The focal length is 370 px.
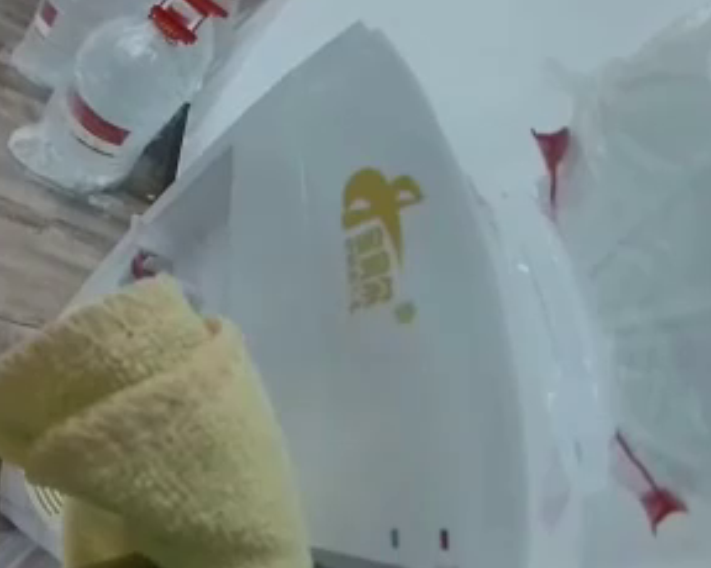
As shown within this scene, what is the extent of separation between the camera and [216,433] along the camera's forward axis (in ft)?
0.207

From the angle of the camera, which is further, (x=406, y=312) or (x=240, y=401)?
(x=406, y=312)

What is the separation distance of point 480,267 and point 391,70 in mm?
96

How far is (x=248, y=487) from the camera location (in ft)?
0.210

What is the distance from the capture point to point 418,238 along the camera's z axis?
113 mm

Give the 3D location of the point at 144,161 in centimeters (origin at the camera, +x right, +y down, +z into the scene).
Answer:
(-62.5, -40.8, 104.8)

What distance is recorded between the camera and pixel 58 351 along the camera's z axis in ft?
0.185

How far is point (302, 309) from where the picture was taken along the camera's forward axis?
126 millimetres

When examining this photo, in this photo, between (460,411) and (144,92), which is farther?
(144,92)

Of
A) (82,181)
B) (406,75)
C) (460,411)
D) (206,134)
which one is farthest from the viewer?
(206,134)

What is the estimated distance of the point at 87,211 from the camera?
824 mm

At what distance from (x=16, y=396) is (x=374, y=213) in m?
0.111

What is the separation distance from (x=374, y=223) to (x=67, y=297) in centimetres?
86.4

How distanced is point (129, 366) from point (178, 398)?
0.012 meters

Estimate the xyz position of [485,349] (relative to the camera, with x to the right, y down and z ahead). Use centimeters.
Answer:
(3.2, 1.5, 9.2)

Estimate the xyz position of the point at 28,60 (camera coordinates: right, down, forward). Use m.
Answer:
(-0.848, -0.701, 0.766)

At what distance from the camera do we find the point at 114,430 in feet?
0.179

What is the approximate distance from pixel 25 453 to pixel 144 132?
0.940m

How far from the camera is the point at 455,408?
0.089 meters

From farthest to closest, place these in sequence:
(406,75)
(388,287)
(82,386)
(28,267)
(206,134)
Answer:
(206,134) > (28,267) > (406,75) > (388,287) > (82,386)

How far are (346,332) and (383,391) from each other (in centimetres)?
2.2

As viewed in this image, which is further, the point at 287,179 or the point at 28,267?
the point at 28,267

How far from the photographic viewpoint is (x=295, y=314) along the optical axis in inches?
4.98
